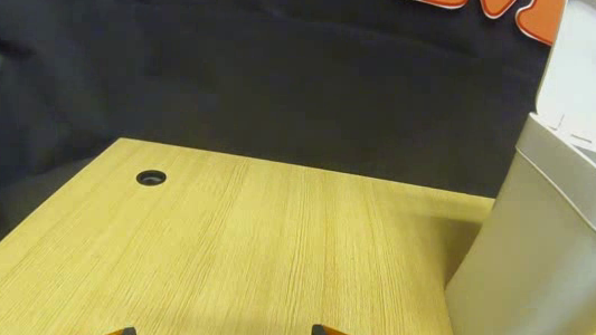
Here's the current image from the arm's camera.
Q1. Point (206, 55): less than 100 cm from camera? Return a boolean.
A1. true

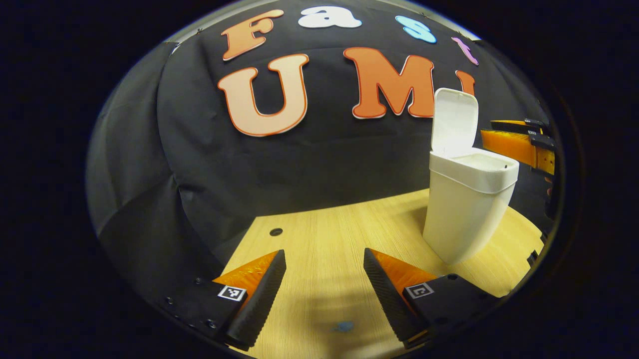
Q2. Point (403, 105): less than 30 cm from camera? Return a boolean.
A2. false

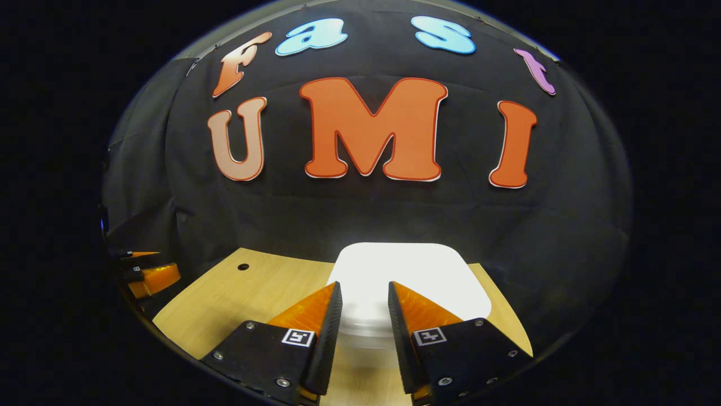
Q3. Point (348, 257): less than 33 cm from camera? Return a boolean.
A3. true

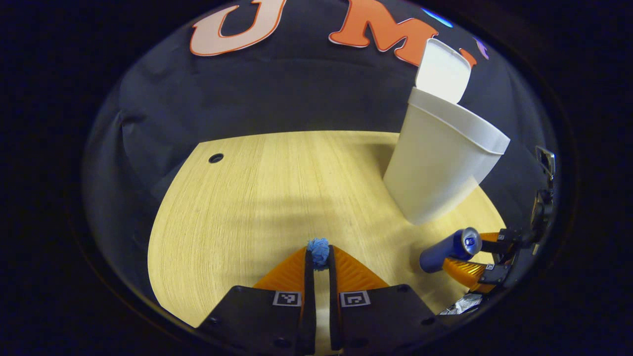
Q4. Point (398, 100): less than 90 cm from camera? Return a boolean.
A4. true

